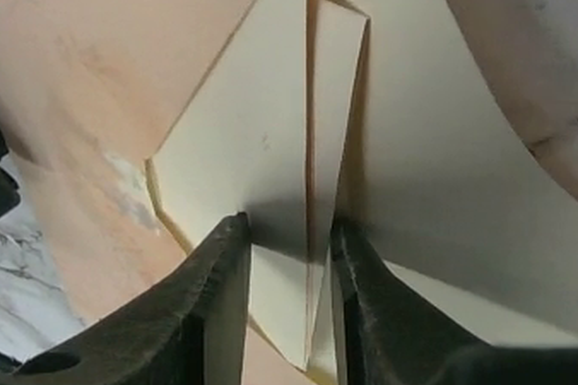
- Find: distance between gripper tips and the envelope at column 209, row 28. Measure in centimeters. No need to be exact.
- 5 centimetres.
